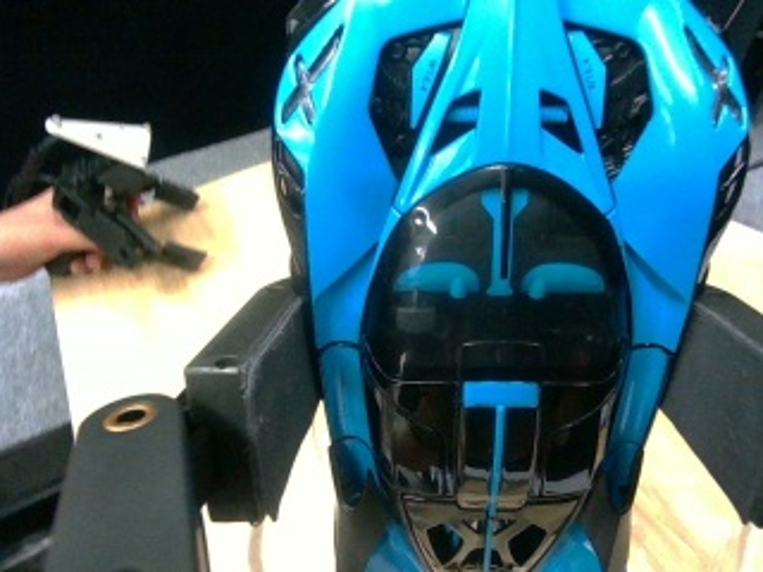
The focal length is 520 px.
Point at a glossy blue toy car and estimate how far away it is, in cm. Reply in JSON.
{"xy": [511, 134], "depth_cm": 6.9}
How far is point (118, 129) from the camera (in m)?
0.435
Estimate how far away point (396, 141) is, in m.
0.072
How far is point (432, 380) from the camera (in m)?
0.077
